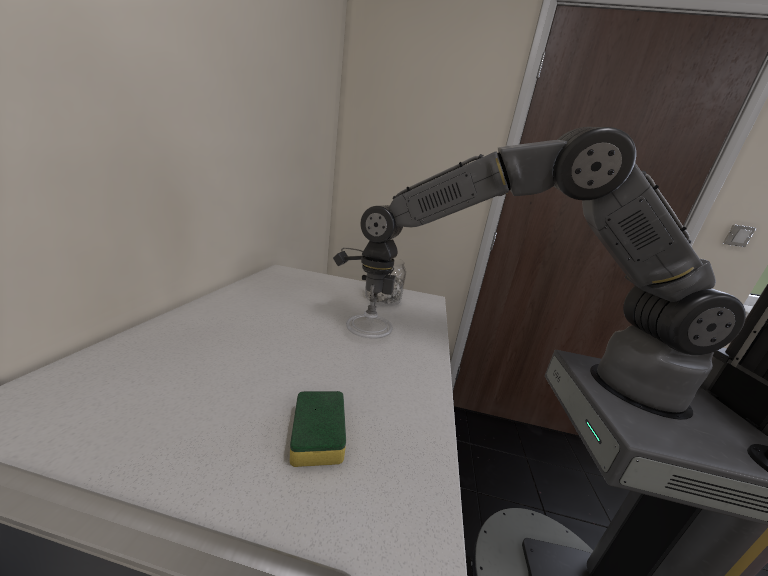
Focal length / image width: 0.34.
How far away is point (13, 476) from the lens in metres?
0.28

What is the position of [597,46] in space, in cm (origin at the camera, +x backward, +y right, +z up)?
(-114.2, 85.4, 96.6)

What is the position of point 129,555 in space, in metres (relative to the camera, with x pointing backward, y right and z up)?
(-0.242, -0.215, -0.226)

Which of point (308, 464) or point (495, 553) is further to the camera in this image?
point (495, 553)

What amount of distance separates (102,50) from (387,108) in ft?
3.66

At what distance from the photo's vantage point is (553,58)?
1.18 m

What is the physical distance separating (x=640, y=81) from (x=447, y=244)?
3.242 ft

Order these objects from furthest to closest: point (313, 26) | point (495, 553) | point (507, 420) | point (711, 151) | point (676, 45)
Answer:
point (507, 420) → point (711, 151) → point (676, 45) → point (313, 26) → point (495, 553)

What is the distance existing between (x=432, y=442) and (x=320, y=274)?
726 millimetres

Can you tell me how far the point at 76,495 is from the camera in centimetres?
27.6

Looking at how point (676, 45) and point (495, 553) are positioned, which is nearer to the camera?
point (495, 553)

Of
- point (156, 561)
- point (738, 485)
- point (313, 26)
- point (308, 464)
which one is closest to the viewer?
point (156, 561)

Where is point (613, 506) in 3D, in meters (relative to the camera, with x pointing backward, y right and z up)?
(-1.318, 1.059, -1.008)

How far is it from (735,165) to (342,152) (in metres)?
1.69

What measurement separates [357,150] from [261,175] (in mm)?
682

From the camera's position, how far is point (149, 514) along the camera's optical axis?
0.27 meters

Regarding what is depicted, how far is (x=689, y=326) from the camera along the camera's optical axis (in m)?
0.47

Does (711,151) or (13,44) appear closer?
(13,44)

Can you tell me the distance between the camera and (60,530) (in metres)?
0.25

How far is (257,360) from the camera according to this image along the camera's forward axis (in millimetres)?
512

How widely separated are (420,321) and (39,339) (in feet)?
2.28

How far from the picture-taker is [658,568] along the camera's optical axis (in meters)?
0.64

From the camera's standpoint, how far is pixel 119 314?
0.53 meters
